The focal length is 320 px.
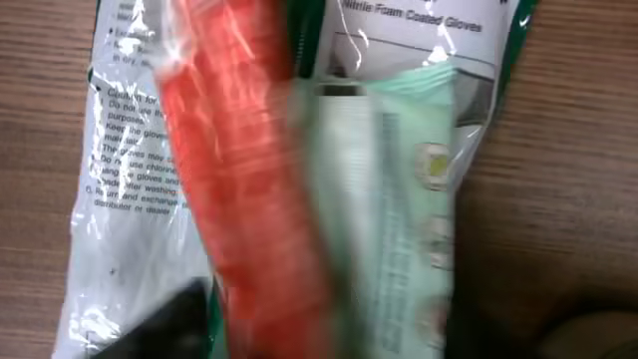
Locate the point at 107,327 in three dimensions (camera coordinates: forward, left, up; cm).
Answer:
(11.0, 7.3, -5.1)

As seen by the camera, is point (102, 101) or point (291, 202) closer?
point (291, 202)

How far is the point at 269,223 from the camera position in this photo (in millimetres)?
77

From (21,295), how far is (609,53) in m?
0.243

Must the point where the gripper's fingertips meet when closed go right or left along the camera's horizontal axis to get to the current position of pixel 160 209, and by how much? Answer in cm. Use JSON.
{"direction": "left", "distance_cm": 5.1}

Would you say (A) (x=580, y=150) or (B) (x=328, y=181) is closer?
(B) (x=328, y=181)

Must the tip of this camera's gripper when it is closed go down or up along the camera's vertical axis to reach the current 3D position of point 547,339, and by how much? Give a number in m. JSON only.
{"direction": "down", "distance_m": 0.028}

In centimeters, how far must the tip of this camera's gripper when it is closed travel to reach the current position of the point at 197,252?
4.1

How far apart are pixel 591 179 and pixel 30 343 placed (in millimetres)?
232

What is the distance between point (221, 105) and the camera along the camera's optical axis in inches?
3.10

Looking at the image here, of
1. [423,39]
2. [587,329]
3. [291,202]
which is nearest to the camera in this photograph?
[291,202]

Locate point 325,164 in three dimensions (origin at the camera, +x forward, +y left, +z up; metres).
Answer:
(0.083, -0.001, 0.004)

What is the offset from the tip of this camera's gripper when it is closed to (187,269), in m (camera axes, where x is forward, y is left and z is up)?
(0.010, 0.042, 0.004)

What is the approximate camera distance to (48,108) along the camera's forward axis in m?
0.122

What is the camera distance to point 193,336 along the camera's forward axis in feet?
0.213

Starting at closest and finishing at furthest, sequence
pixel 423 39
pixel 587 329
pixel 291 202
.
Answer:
pixel 291 202
pixel 423 39
pixel 587 329

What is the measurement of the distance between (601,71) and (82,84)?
0.190 meters

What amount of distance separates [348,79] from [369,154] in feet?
0.103

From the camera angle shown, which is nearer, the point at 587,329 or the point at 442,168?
the point at 442,168

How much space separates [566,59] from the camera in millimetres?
114

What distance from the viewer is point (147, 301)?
108 millimetres

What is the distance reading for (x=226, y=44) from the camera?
0.260ft

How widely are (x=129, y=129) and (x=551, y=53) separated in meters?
0.147

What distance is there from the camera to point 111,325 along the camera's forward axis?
110 millimetres

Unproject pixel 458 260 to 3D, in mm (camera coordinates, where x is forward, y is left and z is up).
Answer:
(123, -53, -31)

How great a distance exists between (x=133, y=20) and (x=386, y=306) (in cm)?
11.3

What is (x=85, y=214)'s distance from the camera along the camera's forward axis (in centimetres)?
10.9
